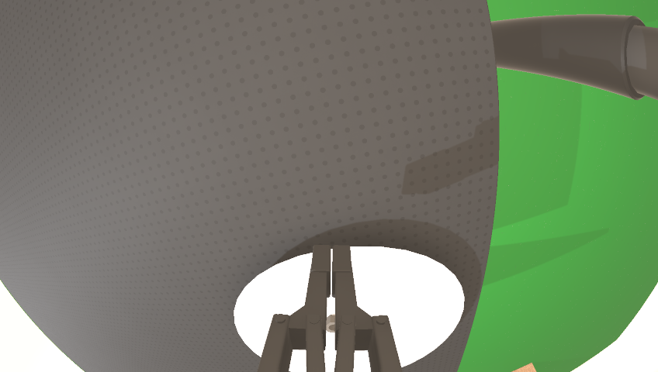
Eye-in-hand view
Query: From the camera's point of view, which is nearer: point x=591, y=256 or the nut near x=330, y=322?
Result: nut near x=330, y=322
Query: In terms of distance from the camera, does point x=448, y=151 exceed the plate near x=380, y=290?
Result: no
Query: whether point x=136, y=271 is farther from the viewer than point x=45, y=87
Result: yes
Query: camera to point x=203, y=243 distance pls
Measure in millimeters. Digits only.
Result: 225
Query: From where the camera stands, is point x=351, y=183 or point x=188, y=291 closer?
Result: point x=351, y=183
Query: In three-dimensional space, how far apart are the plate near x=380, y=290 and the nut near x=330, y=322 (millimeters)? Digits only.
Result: 62
